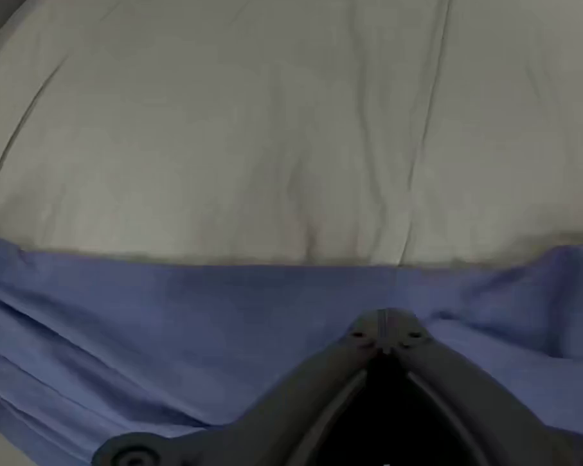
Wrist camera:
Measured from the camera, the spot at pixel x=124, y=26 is 42 cm away.
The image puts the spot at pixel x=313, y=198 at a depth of 24 cm.
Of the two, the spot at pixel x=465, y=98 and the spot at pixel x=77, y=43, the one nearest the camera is the spot at pixel x=465, y=98.
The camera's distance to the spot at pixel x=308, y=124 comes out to 26 cm.
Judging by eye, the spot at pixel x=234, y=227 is 25 cm from the camera.
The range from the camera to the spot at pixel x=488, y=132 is 22 cm.
